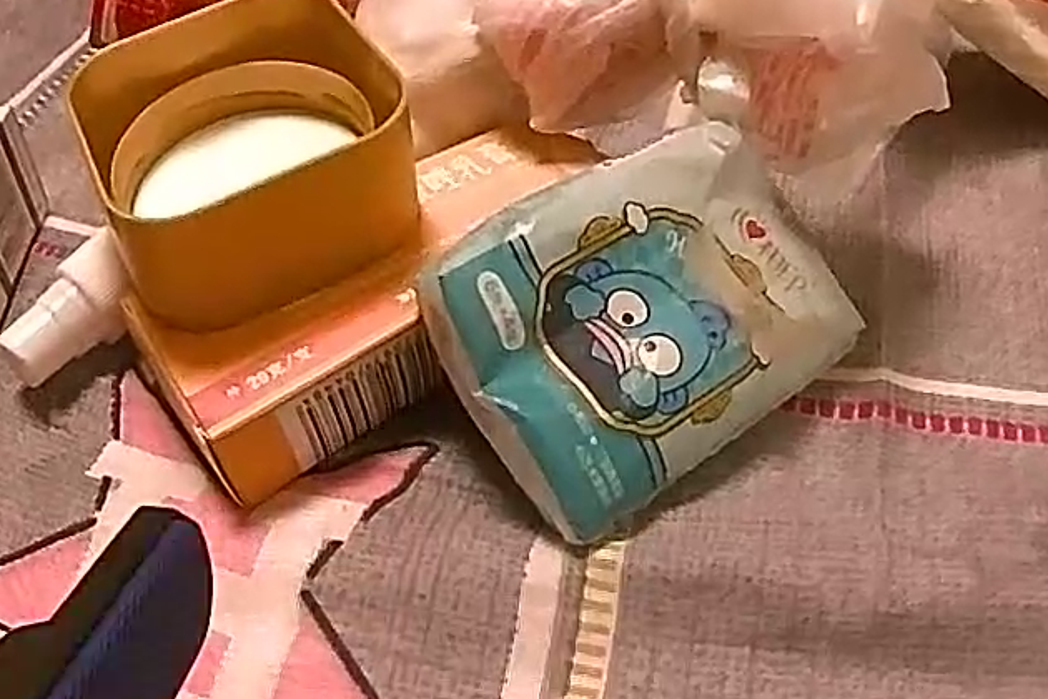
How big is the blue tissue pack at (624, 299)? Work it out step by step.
True span ≈ 5.7 cm
Opposite edges: (547, 188), (725, 445)
Apparent span = √((725 - 547)² + (445 - 188)²) = 313 px
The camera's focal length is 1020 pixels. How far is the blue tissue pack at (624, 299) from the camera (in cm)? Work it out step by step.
Depth = focal length × true span / apparent span = 1020 × 5.7 / 313 = 18.6 cm
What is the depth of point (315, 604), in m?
0.166
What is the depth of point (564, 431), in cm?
17.1
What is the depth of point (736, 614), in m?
0.169
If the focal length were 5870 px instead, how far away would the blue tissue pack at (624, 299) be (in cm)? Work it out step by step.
Depth = focal length × true span / apparent span = 5870 × 5.7 / 313 = 106.9 cm
